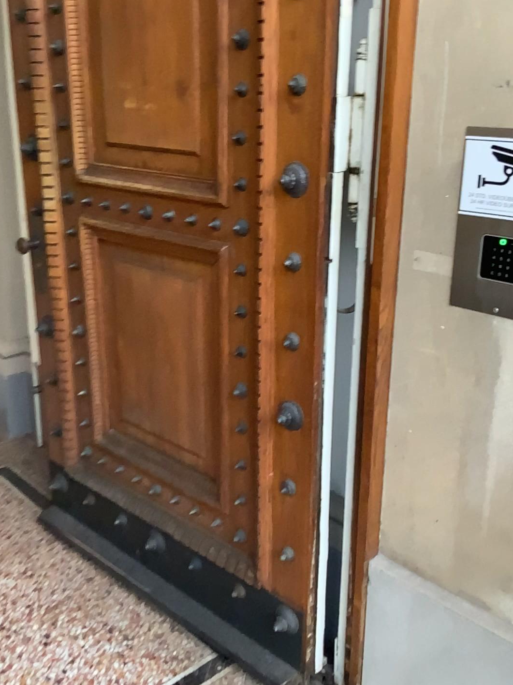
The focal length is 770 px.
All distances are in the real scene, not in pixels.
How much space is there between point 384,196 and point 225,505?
99 cm

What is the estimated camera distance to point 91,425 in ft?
8.24

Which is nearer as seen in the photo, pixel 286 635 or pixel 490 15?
pixel 490 15

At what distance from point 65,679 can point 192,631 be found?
37 centimetres

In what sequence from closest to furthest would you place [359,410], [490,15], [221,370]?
[490,15] < [359,410] < [221,370]

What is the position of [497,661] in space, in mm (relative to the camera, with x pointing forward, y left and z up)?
(1656, -506, -669)

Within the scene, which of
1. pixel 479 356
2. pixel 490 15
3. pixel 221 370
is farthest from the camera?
pixel 221 370

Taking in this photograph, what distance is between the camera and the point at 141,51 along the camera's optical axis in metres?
1.98

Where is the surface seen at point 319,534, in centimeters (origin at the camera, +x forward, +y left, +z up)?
(191, -15, -47)

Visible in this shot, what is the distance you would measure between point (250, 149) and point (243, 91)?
0.13 meters

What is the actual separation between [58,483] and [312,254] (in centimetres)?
174

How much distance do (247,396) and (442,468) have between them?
1.76ft

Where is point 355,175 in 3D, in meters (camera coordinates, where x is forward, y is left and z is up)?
(1.65, -0.21, 0.36)

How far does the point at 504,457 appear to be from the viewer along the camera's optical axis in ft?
5.16

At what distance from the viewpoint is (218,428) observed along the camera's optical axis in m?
2.11

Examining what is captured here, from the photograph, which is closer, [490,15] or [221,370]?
[490,15]

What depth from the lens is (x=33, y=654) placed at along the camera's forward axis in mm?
2168

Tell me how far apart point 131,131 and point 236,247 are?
49cm

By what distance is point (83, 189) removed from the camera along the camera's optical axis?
7.40 ft

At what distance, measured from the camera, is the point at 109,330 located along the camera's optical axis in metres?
2.37

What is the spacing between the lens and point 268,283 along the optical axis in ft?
5.97

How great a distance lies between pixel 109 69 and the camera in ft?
6.85
